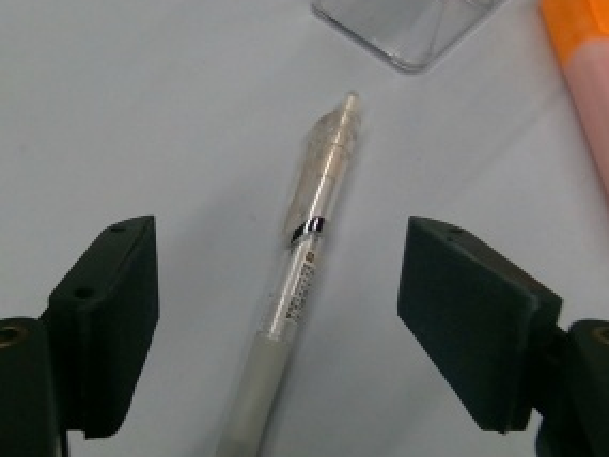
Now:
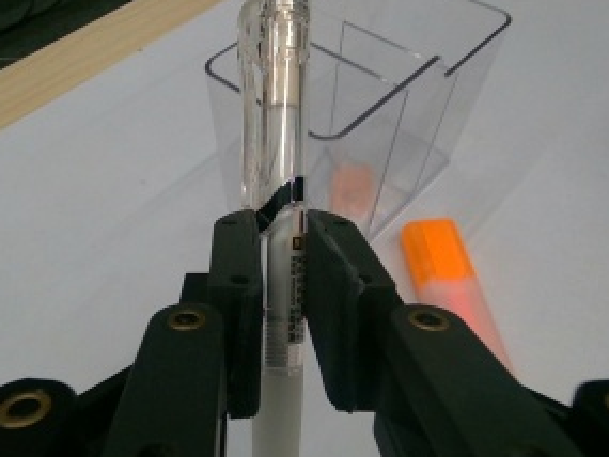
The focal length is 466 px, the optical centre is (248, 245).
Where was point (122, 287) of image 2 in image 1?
[179, 79]
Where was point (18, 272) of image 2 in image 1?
[57, 70]
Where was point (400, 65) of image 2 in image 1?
out of view
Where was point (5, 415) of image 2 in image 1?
on the gripper
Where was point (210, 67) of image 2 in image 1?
out of view
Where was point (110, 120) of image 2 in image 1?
out of view
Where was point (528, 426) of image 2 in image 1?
on the gripper
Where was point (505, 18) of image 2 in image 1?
out of view
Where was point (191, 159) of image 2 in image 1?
out of view
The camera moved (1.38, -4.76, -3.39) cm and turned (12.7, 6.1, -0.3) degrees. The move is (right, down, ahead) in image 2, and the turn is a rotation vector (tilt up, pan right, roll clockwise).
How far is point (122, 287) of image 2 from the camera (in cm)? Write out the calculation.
Same point in image 1: (179, 79)
Lens distortion: small
With the camera's turn undone = (179, 79) rotated by (-12.7, -6.1, 0.3) degrees = (133, 186)
Shift in y = 186 - 287 = -101 px
Pixels from centre = 186 - 245 = -59 px
Depth = (focal length × move down - pixels from centre × move ahead) / shift = (466 × (-4.76) - (-59) × (-3.39)) / (-101) = (-2218.16 - 200.01) / (-101) = -2418.17 / (-101) = 23.9 cm
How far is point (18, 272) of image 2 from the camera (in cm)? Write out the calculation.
Same point in image 1: (57, 70)
Lens distortion: small
With the camera's turn undone = (57, 70) rotated by (-12.7, -6.1, 0.3) degrees = (10, 174)
Shift in y = 174 - 272 = -98 px
Pixels from centre = 174 - 245 = -71 px
Depth = (focal length × move down - pixels from centre × move ahead) / shift = (466 × (-4.76) - (-71) × (-3.39)) / (-98) = (-2218.16 - 240.69) / (-98) = -2458.85 / (-98) = 25.1 cm
